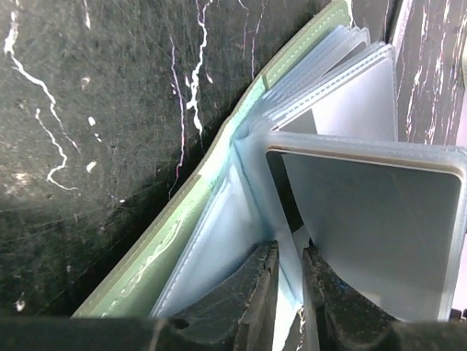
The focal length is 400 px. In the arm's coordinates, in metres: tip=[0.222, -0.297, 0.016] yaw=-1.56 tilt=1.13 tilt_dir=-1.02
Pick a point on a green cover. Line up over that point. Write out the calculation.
Green cover: at (126, 293)
Where the gripper would land: (287, 252)
Error right in the picture ≈ -0.071 m
Error up in the picture ≈ 0.026 m (measured parallel to the ground, though from here the point appears below the landing spot)
Picture right, in the arm's axes = (cos(yaw), sin(yaw)) = (cos(-1.56), sin(-1.56)) = (0.011, -1.000)
Picture up, in the arm's axes = (-sin(yaw), cos(yaw)) = (1.000, 0.011)
Move = error right × picture right + error up × picture up = -0.071 × (0.011, -1.000) + 0.026 × (1.000, 0.011) = (0.025, 0.071) m
Goal = tip + move = (0.222, -0.297) + (0.025, 0.071) = (0.247, -0.226) m
Distance to move = √(0.025² + 0.071²) = 0.075 m
Lined up to begin with (within 0.02 m)? 0.075 ≥ 0.02, so no
